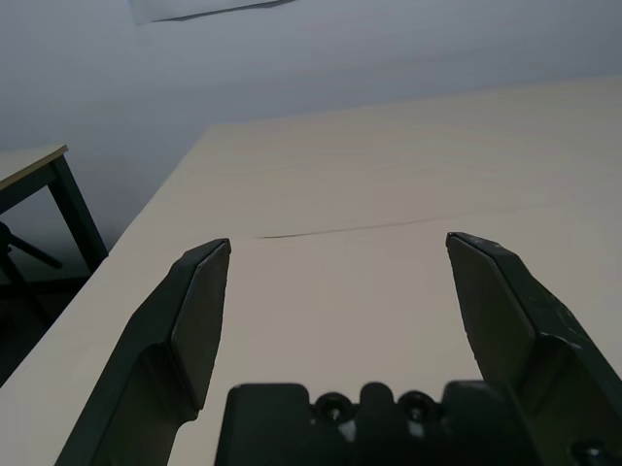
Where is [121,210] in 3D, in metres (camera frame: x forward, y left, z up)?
(1.302, 0.639, 0.073)

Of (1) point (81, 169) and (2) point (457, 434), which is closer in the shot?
(2) point (457, 434)

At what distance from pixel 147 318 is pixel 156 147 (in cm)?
118.0

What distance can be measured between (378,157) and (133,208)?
988 mm

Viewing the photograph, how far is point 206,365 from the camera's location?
0.097m

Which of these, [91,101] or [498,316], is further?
[91,101]

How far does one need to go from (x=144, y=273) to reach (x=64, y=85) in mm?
982

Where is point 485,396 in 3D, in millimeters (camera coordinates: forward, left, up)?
(62, -29, -27)

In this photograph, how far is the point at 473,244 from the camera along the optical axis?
0.105m

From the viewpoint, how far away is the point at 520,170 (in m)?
0.496

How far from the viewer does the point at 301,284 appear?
347 millimetres

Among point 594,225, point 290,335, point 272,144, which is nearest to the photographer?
point 290,335

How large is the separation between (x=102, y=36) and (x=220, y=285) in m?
1.154

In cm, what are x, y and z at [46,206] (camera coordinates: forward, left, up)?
(137.3, 94.8, 9.1)

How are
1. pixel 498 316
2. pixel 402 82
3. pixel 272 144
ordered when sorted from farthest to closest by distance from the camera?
pixel 402 82 > pixel 272 144 > pixel 498 316

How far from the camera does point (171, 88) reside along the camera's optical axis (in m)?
1.044

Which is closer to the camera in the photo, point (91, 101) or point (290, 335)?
point (290, 335)

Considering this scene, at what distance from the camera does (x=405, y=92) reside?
0.954 m

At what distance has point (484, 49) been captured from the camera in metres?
0.885

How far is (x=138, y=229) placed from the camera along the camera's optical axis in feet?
1.564

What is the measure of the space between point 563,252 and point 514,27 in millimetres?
738

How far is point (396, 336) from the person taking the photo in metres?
0.282

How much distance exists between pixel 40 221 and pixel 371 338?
1540mm
